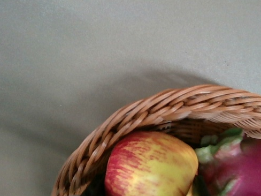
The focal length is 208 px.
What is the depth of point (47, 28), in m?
0.176
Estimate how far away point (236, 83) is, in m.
0.218
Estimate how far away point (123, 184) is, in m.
0.131
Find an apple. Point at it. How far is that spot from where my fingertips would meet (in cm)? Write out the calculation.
Where the fingertips would meet: pixel (149, 192), depth: about 16.4 cm
Apple: pixel (150, 184), depth: about 12.9 cm
Forward = object depth - fingertip depth = 12.9 - 16.4 = -3.5 cm
Right of the fingertips: about 0.3 cm
Down from the fingertips: about -1.8 cm
Total distance = sqrt(forward^2 + right^2 + down^2) = sqrt((-3.5)^2 + 0.3^2 + (-1.8)^2) = 3.9 cm
